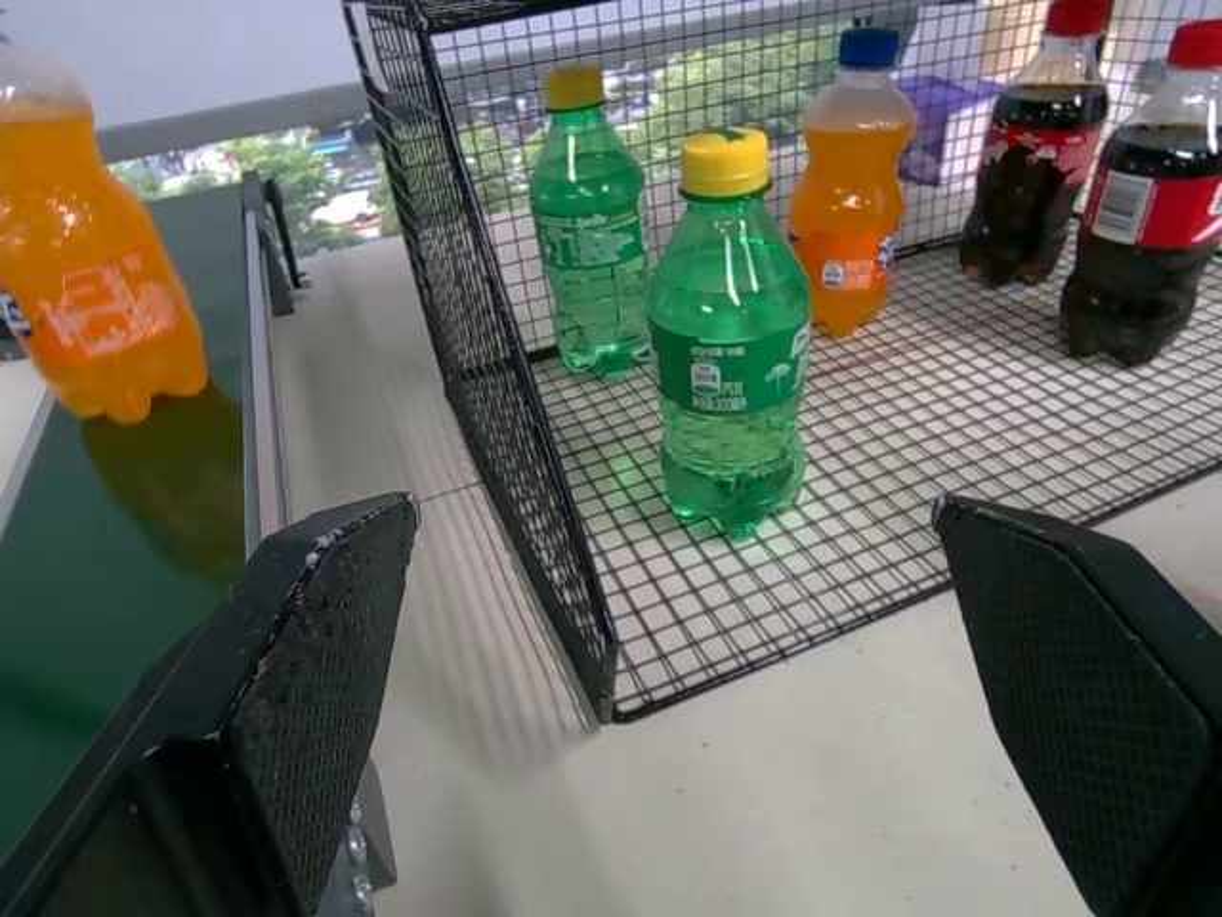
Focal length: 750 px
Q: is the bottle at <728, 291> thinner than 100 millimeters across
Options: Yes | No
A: Yes
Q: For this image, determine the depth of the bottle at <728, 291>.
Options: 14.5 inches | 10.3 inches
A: 10.3 inches
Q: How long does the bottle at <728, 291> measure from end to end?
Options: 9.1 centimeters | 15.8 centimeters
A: 15.8 centimeters
